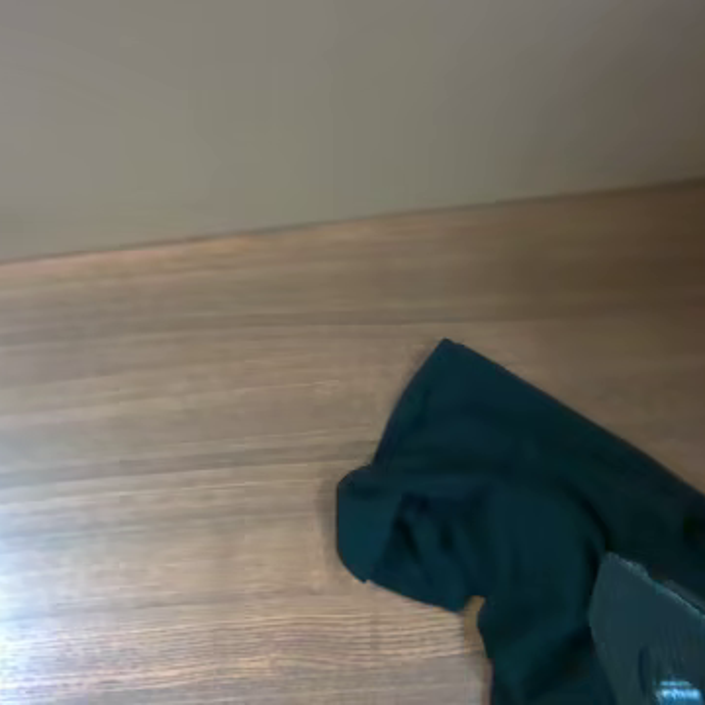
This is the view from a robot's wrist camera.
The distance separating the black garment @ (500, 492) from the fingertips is 35.6 centimetres.
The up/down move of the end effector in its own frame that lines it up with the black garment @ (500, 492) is 18.9 centimetres down.
